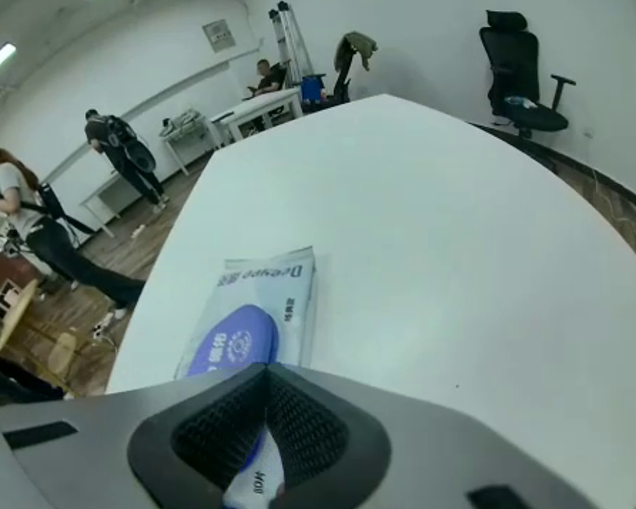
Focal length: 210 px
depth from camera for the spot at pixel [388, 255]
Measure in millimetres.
220
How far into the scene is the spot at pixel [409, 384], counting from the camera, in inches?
5.6
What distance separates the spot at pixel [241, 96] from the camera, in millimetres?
3294
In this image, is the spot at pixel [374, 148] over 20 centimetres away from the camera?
Yep
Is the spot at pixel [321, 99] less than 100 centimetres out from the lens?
Nope
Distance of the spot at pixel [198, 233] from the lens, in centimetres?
31.6
